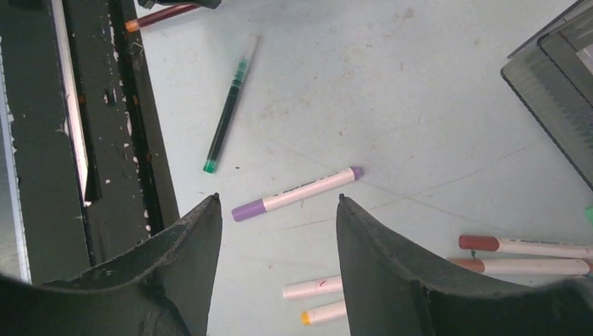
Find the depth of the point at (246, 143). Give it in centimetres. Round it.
Roughly 35 cm from the viewpoint.
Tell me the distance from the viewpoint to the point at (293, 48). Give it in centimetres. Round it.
Maybe 36 cm.
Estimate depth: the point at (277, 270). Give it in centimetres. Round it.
Maybe 33 cm.
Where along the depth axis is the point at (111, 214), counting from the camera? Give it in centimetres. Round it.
It's roughly 34 cm from the lens.
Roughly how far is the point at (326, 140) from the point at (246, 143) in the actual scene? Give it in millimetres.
approx 77 mm
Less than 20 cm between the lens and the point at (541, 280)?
no
